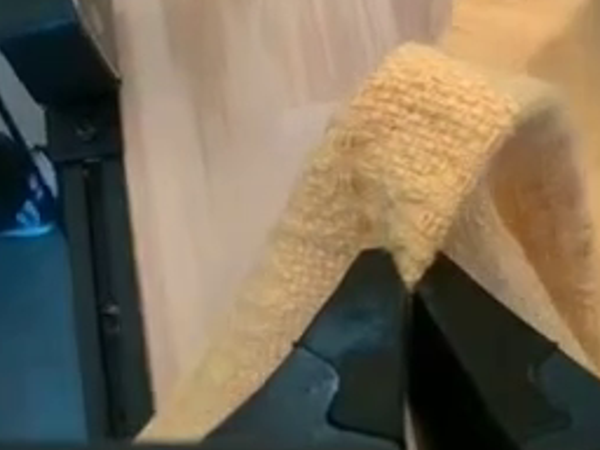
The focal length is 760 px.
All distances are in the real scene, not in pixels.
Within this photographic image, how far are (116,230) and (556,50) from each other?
0.490 ft

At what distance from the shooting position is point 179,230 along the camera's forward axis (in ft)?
0.814

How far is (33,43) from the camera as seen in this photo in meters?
0.220

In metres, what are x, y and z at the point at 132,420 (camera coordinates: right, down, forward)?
(-0.048, 0.057, 0.230)

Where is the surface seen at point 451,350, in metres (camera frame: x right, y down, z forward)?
(0.015, 0.012, 0.077)

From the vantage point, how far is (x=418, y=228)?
0.341ft

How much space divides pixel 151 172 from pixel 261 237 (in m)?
0.043

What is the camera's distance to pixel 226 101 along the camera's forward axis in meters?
0.262

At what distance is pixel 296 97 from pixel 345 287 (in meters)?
0.182

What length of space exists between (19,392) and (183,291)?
0.865 metres

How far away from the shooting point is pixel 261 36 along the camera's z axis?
270mm

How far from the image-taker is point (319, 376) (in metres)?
0.068

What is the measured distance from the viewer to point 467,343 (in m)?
0.076

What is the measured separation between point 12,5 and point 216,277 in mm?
100

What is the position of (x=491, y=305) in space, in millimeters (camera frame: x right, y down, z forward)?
(21, 9, 83)

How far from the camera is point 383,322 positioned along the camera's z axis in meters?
0.079

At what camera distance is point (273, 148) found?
257 millimetres

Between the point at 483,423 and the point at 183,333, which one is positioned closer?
the point at 483,423

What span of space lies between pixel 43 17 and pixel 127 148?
0.055 meters
